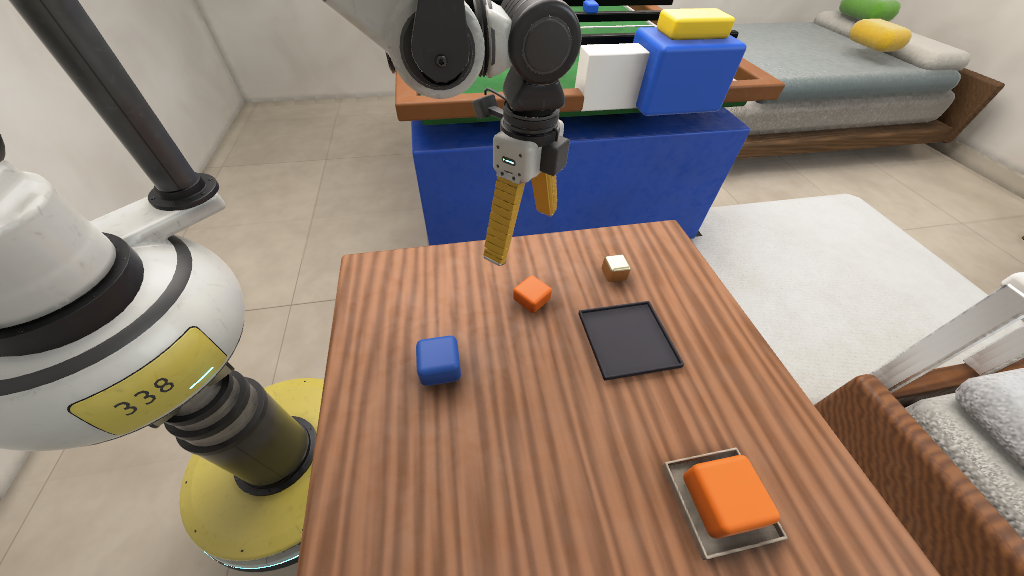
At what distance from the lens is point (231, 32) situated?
2567 mm

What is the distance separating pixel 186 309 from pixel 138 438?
1.188 metres

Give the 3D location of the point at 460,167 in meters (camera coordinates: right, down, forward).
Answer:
(-0.162, -0.379, 1.190)

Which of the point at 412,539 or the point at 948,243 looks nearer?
the point at 412,539

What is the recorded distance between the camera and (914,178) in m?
2.465

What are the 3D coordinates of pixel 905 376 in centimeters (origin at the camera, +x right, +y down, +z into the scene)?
(98.5, 22.1, 94.7)

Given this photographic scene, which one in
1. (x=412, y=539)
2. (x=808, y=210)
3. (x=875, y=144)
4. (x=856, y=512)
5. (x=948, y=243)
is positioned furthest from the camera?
(x=875, y=144)

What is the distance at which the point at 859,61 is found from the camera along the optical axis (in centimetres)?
231.5

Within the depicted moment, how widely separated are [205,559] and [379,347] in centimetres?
103.1

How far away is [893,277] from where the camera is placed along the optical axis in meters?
1.546

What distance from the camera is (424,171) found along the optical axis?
3.860ft

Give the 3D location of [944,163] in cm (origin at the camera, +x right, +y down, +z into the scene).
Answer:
(297.6, -85.7, 260.4)

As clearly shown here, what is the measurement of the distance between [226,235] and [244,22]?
167.9 cm

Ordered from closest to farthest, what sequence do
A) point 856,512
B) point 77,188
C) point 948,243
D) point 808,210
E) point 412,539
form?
point 412,539 → point 856,512 → point 77,188 → point 808,210 → point 948,243

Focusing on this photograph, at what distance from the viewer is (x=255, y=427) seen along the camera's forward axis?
0.774m

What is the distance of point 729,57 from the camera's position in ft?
3.316

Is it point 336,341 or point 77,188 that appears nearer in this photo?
point 336,341

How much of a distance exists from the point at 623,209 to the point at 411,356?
1127mm

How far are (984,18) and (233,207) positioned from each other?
4.759 meters

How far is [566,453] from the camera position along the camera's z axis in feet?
1.615

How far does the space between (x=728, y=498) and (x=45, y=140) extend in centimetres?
231.0

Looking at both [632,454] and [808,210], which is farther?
[808,210]

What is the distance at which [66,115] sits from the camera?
1479 millimetres
